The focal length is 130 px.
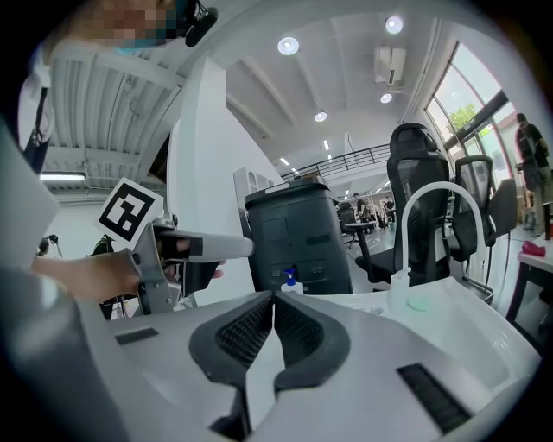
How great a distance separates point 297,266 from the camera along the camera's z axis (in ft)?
2.17

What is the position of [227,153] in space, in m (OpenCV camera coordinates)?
(-0.269, -0.394, 0.643)

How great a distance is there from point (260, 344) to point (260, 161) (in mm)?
2765

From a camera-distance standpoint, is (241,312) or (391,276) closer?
(241,312)

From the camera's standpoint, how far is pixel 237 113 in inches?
141.50

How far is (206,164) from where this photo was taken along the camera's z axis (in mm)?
512

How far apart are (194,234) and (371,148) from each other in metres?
6.21

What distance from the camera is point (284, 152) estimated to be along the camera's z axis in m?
5.30

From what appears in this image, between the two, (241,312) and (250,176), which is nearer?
(241,312)

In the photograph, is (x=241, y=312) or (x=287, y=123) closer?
(x=241, y=312)

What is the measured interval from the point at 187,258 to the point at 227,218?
0.48 metres

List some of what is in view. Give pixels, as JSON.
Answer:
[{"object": "blown-out window", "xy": [471, 104]}]

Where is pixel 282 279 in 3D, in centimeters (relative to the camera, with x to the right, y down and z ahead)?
(3.6, 30.3, 68.7)

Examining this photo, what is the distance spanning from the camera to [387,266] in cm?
55.9

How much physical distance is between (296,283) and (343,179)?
5546 mm

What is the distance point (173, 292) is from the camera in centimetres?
11.8

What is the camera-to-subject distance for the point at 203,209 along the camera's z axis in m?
0.48

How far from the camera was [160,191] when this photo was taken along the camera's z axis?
8.453ft
